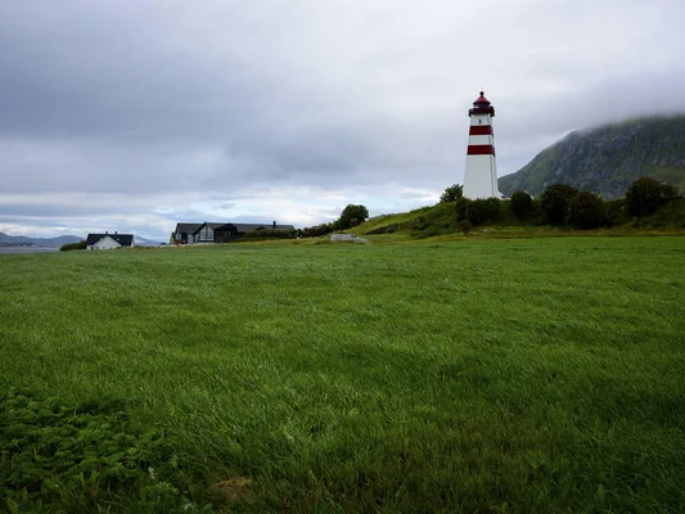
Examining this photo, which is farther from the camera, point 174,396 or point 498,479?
point 174,396

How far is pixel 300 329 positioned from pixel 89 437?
4799 mm

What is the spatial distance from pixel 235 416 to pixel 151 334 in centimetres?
477

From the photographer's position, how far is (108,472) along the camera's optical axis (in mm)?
3789

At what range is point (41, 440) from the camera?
4.33m

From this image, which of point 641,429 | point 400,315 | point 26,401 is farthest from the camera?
point 400,315

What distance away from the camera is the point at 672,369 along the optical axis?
6.04m

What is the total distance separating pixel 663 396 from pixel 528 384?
1473 mm

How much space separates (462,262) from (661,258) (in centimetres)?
959

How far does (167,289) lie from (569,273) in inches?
585

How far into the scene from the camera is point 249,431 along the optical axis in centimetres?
458

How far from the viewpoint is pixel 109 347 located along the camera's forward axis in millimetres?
7825

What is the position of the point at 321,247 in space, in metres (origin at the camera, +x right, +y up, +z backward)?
(-2.27, 1.04, -47.65)

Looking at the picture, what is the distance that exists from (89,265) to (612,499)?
28784 millimetres

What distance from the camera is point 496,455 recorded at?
3935mm

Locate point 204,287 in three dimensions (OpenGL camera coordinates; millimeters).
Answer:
(-4902, -1083, -15406)

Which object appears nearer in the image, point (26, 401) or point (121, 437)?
point (121, 437)

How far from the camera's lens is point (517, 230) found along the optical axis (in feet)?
200

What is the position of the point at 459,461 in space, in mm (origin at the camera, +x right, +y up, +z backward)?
(1039, -1823, -3843)

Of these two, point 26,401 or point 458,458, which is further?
point 26,401

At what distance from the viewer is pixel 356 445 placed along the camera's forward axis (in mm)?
4238

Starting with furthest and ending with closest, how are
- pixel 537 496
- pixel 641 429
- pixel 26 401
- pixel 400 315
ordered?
1. pixel 400 315
2. pixel 26 401
3. pixel 641 429
4. pixel 537 496

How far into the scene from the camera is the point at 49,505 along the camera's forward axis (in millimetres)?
3443
